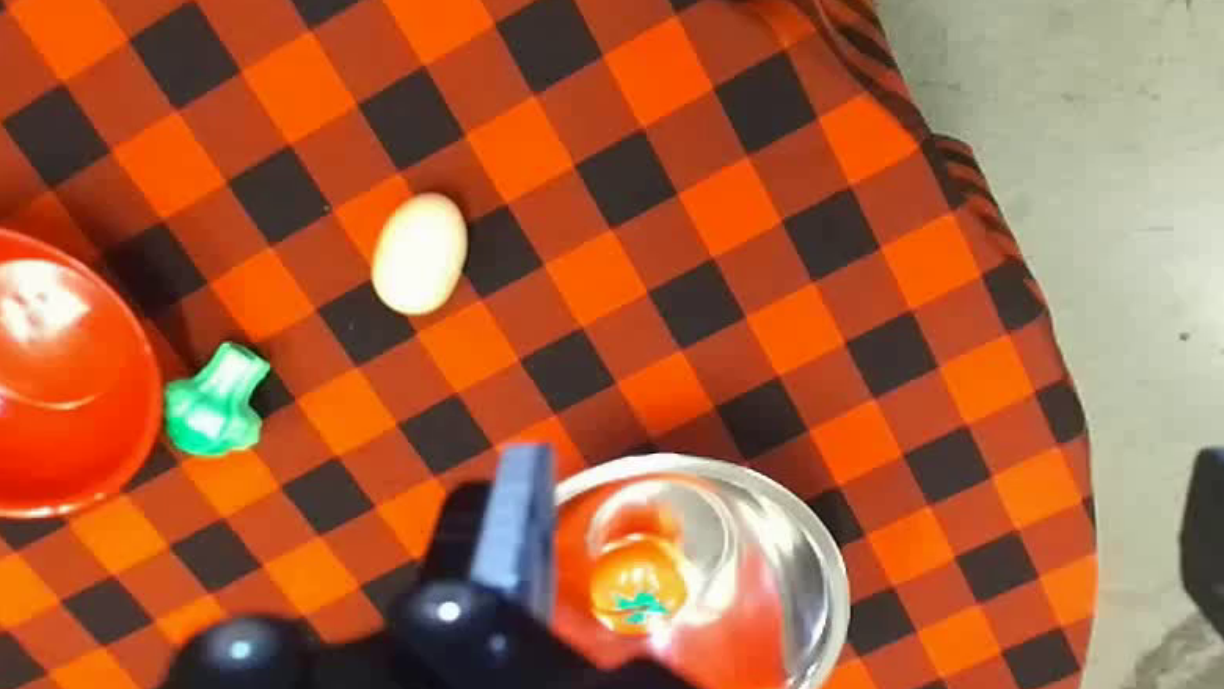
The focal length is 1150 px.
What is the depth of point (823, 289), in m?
0.61
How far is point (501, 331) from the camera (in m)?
0.62
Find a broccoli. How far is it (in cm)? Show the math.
Pixel: (215, 404)
Endpoints: (207, 456), (223, 345)
Size in pixels = sqrt((223 - 207)**2 + (456 - 345)**2) = 112 px
Actual size ~ 5.8 cm
Depth = focal length * actual size / size in pixels = 1150 * 5.8 / 112 = 59.6 cm
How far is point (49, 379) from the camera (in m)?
0.61
